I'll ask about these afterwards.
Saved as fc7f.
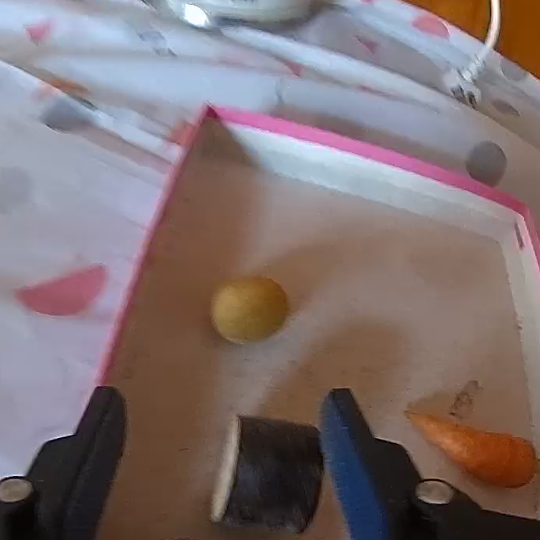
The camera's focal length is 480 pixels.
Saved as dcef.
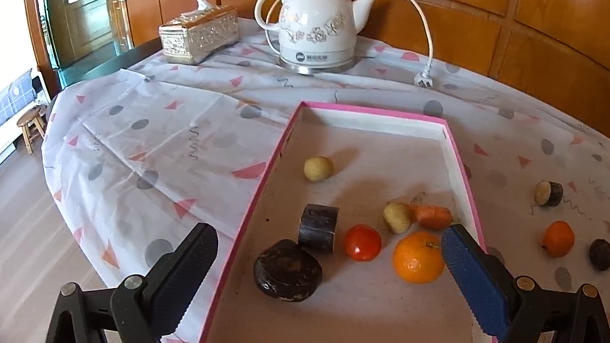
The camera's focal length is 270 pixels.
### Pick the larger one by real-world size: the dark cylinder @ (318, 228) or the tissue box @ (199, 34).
The tissue box

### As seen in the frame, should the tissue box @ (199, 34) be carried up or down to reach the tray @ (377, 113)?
Down

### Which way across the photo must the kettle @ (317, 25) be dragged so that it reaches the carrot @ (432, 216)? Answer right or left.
Right

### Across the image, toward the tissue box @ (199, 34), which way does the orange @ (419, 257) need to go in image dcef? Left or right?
Left

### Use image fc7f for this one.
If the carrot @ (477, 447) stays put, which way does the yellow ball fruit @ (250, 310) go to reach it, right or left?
Right

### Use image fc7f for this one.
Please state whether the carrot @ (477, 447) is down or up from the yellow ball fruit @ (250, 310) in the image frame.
Down

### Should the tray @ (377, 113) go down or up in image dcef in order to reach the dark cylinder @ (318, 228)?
Down

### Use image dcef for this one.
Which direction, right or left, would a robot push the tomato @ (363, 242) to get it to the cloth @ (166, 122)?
Left

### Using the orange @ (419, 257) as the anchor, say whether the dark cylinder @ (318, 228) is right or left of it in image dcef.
Left

